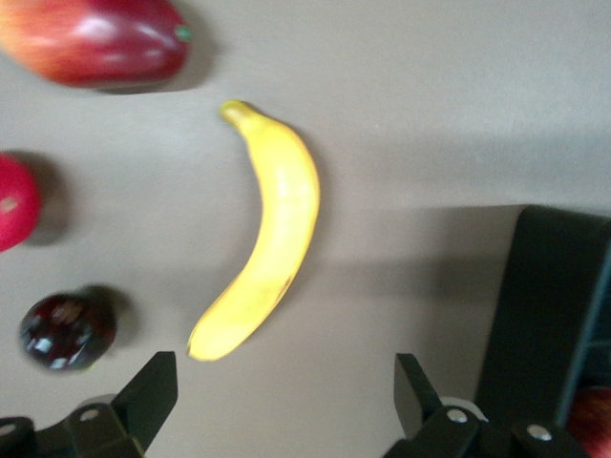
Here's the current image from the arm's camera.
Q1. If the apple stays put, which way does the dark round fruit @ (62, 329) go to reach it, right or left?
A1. Right

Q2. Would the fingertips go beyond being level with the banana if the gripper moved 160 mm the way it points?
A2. Yes

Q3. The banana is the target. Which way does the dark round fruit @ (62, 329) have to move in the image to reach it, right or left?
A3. Right

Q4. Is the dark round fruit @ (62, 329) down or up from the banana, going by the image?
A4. Down

